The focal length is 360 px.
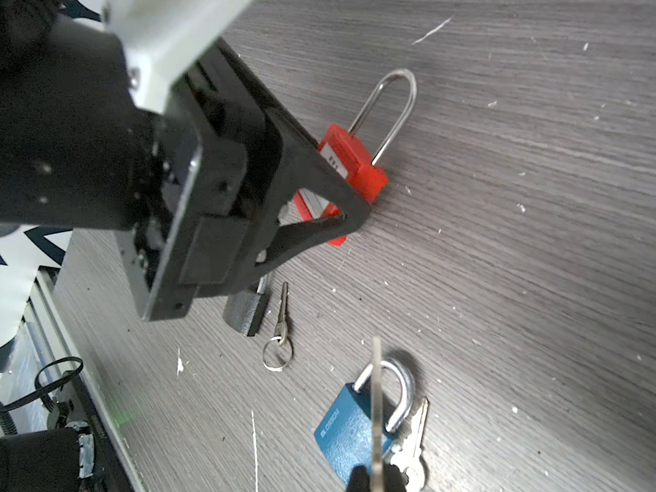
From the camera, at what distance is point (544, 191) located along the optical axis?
15.0 cm

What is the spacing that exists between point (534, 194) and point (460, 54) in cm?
8.6

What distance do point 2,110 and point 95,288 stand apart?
0.40m

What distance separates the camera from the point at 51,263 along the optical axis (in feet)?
1.95

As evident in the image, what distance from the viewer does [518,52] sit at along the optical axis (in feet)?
0.56

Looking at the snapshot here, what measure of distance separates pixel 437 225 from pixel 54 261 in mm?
615

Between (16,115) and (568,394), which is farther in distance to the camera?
(568,394)

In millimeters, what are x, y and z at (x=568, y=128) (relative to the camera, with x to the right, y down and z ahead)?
(106, -48, 149)

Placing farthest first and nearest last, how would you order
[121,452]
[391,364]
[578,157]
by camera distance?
[121,452], [391,364], [578,157]

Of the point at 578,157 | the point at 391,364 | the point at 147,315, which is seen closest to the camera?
the point at 147,315

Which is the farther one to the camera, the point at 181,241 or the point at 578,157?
the point at 578,157

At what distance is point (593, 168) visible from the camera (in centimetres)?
14.0

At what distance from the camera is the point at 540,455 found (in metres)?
0.13

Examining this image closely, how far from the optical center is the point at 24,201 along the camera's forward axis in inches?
4.21

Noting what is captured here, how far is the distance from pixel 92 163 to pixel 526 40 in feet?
0.61

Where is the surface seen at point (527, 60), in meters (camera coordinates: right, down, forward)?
(0.096, -0.083, 0.168)

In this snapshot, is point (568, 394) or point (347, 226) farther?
point (347, 226)

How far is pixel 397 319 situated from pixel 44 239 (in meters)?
0.59

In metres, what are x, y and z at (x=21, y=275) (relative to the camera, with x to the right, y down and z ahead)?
(-0.431, 0.043, 0.577)

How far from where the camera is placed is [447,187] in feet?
0.60

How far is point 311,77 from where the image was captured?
0.27 metres

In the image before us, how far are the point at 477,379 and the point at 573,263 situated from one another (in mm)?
63

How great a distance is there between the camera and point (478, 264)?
16.3 centimetres
